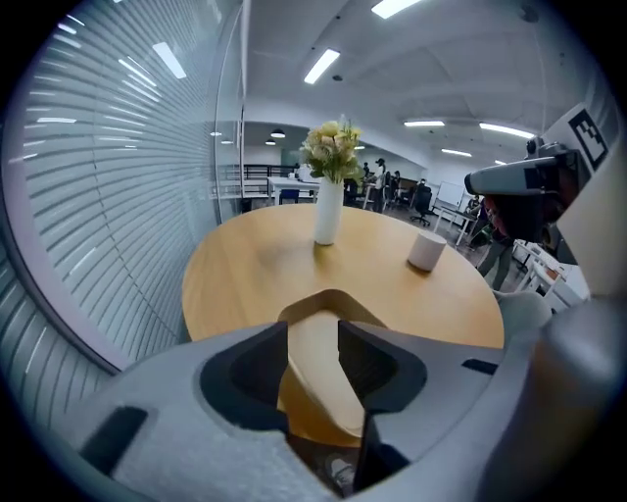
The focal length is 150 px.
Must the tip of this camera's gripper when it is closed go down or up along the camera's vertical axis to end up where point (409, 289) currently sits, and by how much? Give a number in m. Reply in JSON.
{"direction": "down", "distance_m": 0.037}

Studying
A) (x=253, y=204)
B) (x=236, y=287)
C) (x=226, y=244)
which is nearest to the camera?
(x=236, y=287)

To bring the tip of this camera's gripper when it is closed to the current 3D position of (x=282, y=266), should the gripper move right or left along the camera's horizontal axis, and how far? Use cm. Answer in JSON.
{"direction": "left", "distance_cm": 8.0}

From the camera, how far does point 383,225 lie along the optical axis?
0.691 metres

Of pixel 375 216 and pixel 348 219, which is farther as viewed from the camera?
pixel 375 216

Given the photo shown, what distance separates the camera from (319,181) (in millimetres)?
2093

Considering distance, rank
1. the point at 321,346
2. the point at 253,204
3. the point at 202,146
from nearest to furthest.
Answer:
the point at 321,346
the point at 202,146
the point at 253,204

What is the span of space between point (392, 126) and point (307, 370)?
648.5 centimetres

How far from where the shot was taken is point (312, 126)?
350.1 cm

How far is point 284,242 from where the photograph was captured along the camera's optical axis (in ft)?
1.418

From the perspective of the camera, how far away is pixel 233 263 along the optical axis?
31.9cm

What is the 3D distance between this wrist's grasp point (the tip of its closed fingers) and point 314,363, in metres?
0.107

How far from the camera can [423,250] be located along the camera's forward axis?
1.157 ft

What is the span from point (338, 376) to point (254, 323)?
139 mm

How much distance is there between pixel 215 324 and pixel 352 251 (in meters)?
0.370

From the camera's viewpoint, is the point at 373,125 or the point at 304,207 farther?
the point at 373,125

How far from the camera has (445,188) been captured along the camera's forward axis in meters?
4.994

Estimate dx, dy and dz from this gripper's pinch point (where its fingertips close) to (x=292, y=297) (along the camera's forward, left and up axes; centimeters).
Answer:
(14.6, 4.7, -3.1)

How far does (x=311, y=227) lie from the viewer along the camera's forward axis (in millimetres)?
553

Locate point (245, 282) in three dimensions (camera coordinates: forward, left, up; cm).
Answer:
(27.1, 13.4, -6.4)

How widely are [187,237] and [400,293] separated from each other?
752 millimetres

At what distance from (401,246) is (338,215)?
288 millimetres

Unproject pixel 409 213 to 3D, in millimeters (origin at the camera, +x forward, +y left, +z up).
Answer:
(5072, -3728, 1439)

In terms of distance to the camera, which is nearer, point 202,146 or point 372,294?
point 372,294

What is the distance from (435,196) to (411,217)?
3004 mm

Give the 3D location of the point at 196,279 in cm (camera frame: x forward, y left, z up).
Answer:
(25.5, 24.2, -6.1)

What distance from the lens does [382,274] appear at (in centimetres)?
34.1
